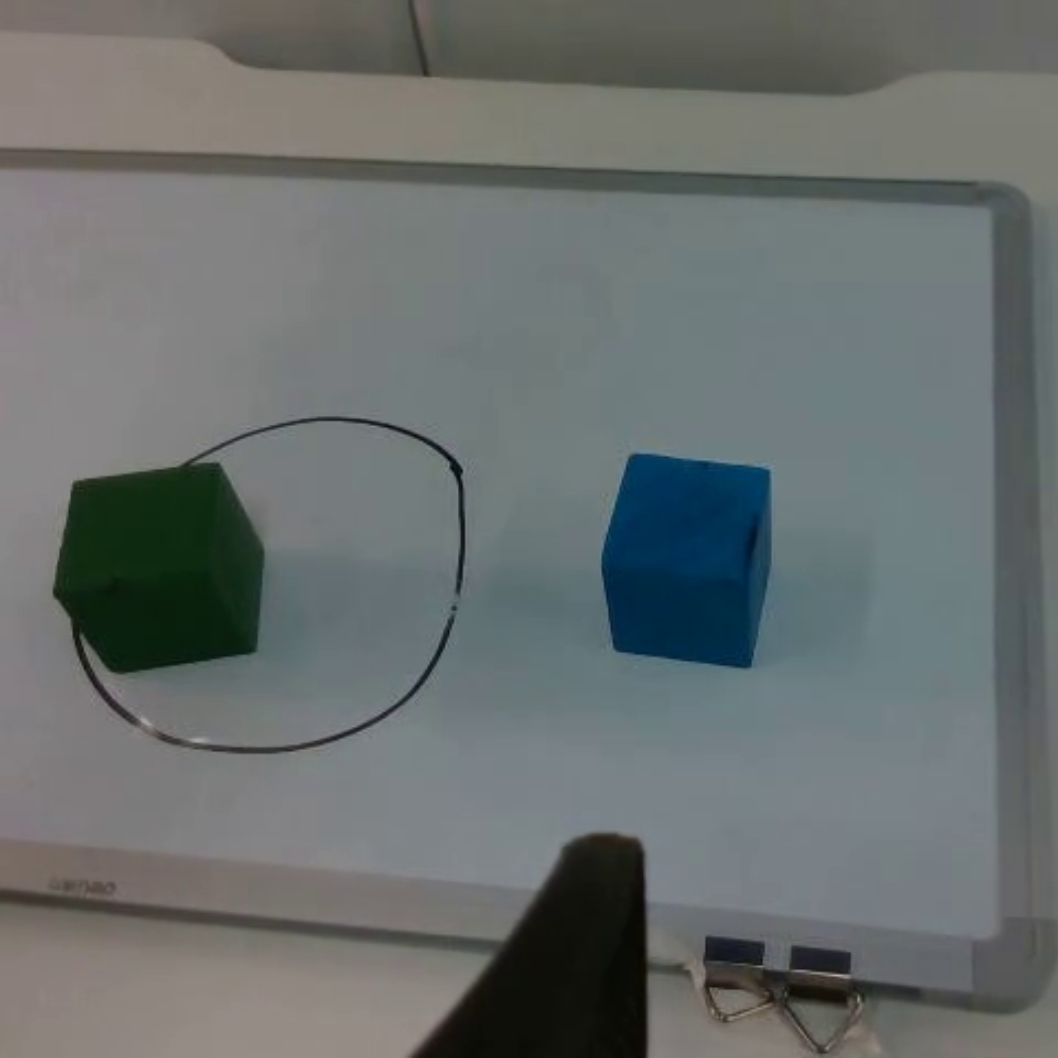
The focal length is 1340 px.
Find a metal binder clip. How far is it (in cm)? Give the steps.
Pixel: (732, 959)
Edge pixels: (706, 980), (763, 980)
Size in pixels = 763 - 706 = 57 px
True size ≈ 1.7 cm
Depth = focal length × true size / size in pixels = 1340 × 1.7 / 57 = 40.0 cm
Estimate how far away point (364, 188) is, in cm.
65.7
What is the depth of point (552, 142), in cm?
68.4
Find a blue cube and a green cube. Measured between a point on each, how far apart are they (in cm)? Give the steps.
Blue cube: pixel (688, 534), depth ≈ 43.4 cm
Green cube: pixel (159, 578), depth ≈ 43.8 cm
Offset across the image ≈ 17.2 cm
Depth offset = 43.8 - 43.4 = 0.4 cm
Straight-line distance = √(offset across the image² + depth offset²) = √(17.2² + 0.4²) = 17.2 cm
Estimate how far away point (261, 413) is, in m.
0.56
